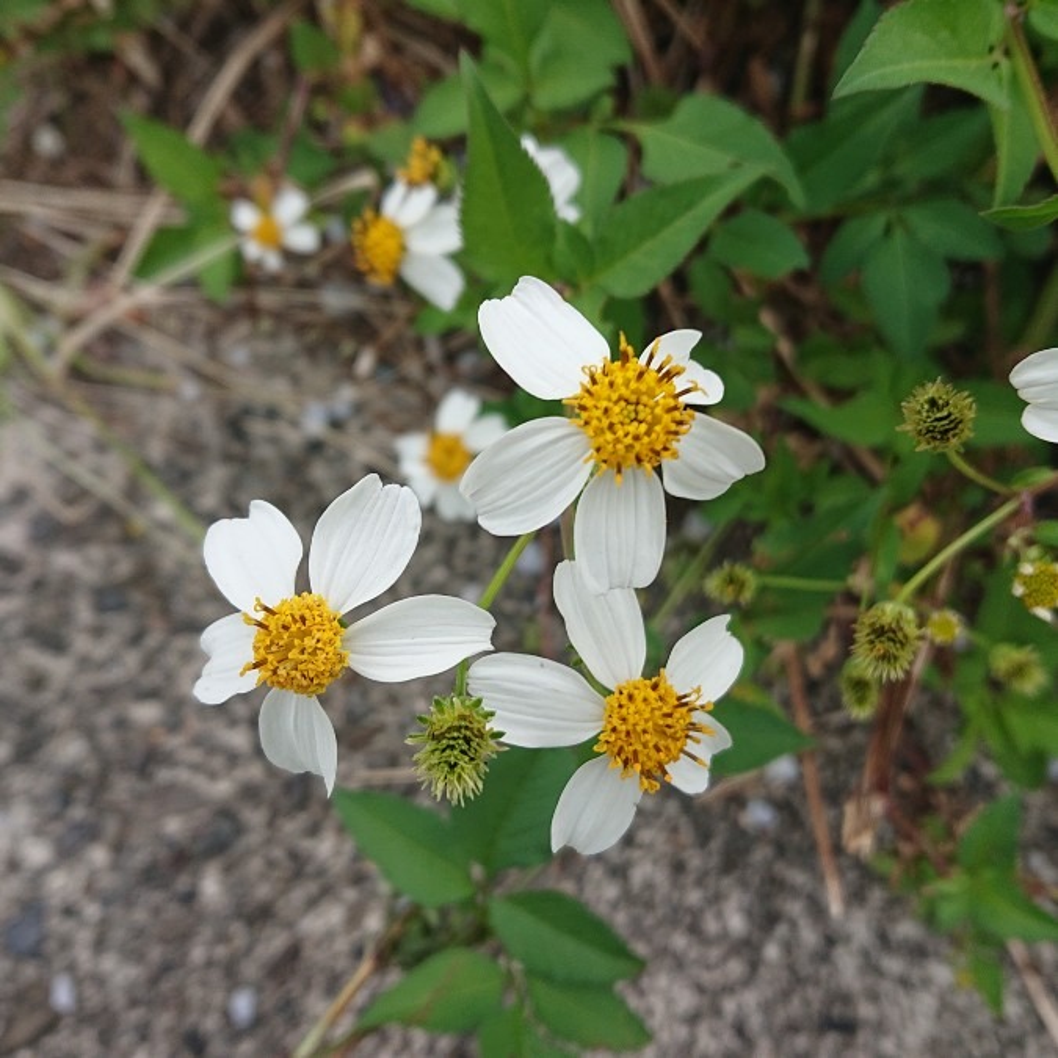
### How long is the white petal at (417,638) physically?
My estimate is 0.014 m.

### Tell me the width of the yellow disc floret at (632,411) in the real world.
Something like 0.012 m.

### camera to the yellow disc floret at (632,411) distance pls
Looks like 0.157 m.

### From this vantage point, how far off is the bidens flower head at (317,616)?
0.165 m.

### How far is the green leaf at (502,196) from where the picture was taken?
It's about 0.167 m away.

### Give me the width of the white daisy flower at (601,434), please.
Probably around 0.028 m.

